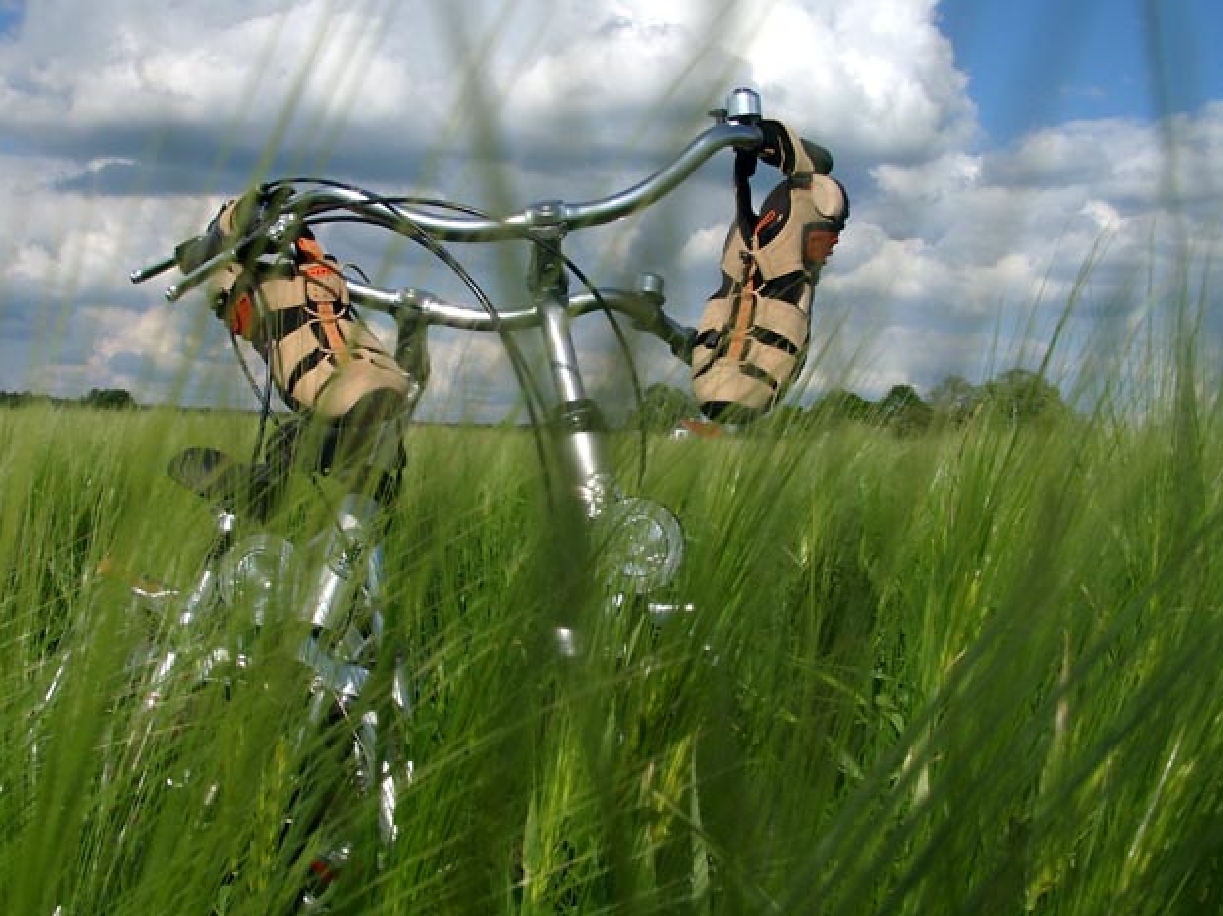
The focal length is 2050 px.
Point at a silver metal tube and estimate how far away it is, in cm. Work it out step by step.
Position in the image: (538, 215)
Endpoints: (308, 215), (760, 143)
Apparent size = sqrt((760 - 308)**2 + (215 - 143)**2) = 458 px
Real size ~ 47.0 cm
Depth = focal length * real size / apparent size = 2050 * 47.0 / 458 = 210.4 cm
